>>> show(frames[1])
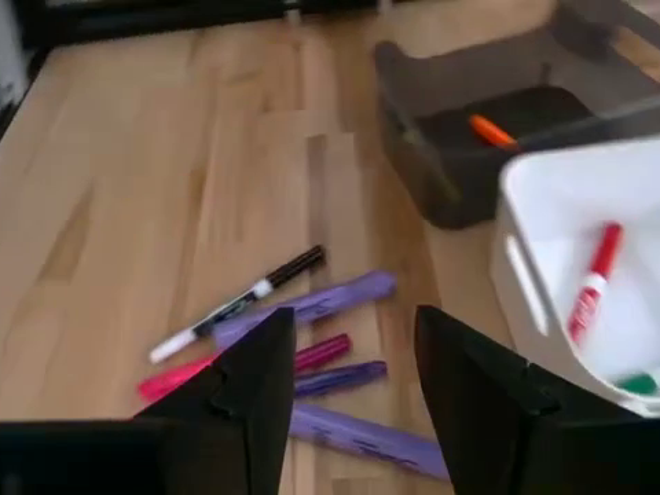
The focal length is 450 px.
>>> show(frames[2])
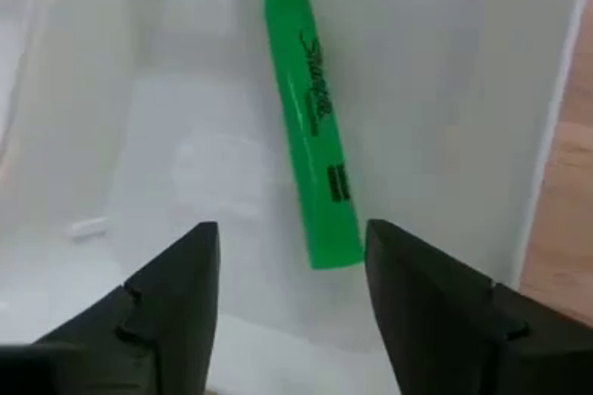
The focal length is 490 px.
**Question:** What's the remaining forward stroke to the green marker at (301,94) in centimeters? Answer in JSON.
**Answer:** {"answer_cm": 6.8}

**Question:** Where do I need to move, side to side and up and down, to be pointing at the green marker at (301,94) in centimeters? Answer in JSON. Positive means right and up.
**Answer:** {"right_cm": 0.6, "up_cm": 1.7}

